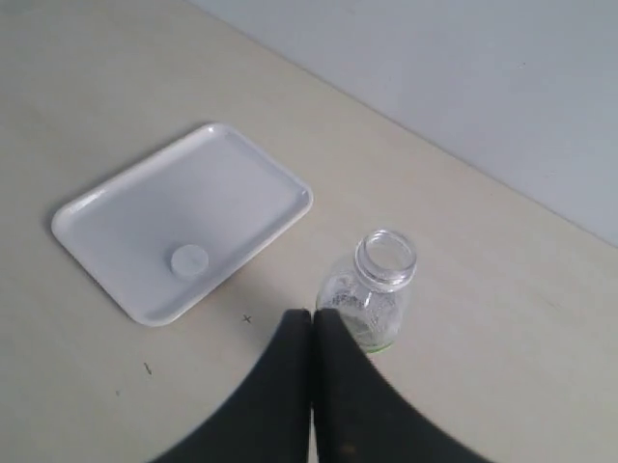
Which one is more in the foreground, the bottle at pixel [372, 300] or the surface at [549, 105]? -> It looks like the bottle at pixel [372, 300] is nearer.
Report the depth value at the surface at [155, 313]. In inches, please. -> Roughly 19.4in from the viewpoint.
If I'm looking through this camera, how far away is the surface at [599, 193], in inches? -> 23.6in from the camera.
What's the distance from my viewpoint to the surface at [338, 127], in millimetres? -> Somewhere near 706mm.
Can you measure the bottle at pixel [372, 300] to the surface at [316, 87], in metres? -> Estimated: 0.506m.
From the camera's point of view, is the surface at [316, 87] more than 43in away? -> No.
